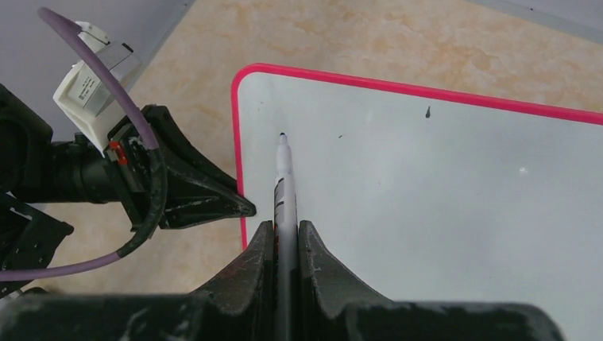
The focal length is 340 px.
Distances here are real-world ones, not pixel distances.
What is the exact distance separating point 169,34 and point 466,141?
1.760 ft

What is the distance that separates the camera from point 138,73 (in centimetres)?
57.1

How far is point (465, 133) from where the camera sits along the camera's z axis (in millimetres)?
219

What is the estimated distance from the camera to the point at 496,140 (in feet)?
0.705

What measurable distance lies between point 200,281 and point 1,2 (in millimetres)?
423

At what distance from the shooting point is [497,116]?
0.683 ft

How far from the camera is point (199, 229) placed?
0.473 m

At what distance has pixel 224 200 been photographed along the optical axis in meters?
0.300

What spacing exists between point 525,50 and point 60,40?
0.647m

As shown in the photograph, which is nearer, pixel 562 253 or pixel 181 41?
pixel 562 253

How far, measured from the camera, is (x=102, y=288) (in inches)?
18.69

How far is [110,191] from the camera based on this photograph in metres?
0.285

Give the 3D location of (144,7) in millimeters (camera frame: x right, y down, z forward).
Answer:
(-263, -274, 577)

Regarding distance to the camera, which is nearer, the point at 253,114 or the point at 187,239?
the point at 253,114

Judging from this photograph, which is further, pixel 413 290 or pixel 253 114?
pixel 413 290

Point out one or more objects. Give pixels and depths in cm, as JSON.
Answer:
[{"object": "white marker", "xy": [283, 177], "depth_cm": 16.2}, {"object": "whiteboard", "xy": [454, 185], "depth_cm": 23.9}]

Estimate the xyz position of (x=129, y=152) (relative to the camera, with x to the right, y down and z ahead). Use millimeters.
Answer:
(-130, -14, 257)

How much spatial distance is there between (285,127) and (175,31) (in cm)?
43.7
